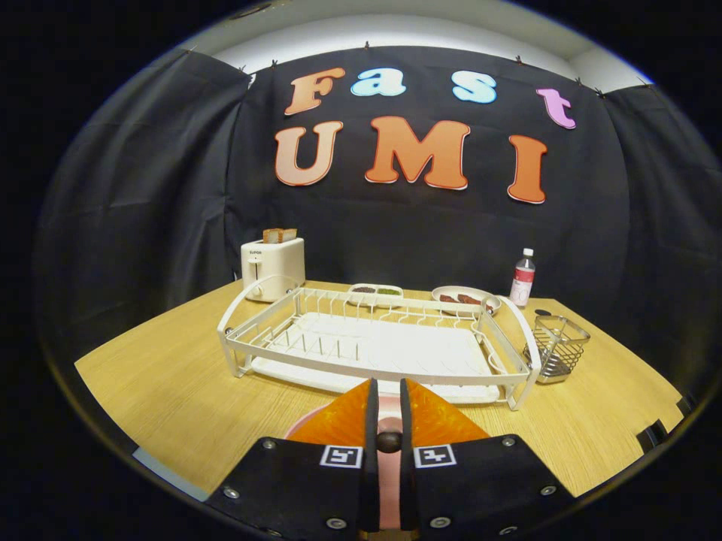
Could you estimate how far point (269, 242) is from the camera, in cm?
approximately 64 centimetres
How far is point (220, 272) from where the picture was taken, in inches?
approximately 39 inches
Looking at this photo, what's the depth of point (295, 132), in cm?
approximately 82 centimetres
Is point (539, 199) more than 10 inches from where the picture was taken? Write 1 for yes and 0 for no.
1
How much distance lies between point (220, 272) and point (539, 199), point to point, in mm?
approximately 1325 millimetres
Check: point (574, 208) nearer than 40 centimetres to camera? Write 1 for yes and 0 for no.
0
